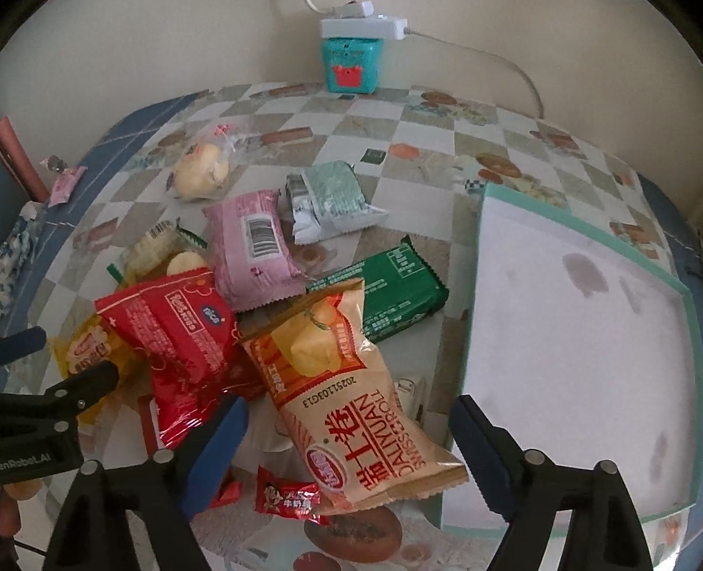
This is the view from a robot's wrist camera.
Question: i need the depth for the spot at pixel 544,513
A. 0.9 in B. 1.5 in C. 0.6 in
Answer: B

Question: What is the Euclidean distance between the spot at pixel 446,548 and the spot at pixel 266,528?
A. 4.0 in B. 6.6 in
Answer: A

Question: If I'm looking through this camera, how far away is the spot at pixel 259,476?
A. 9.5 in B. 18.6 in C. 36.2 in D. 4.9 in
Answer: D

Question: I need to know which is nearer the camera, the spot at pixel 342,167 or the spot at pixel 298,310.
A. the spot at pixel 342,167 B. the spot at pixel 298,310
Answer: B

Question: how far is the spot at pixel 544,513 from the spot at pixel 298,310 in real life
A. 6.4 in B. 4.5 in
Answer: B

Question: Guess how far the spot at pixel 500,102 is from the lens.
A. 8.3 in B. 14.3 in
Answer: B

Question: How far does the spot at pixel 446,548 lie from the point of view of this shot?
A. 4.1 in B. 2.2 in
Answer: A

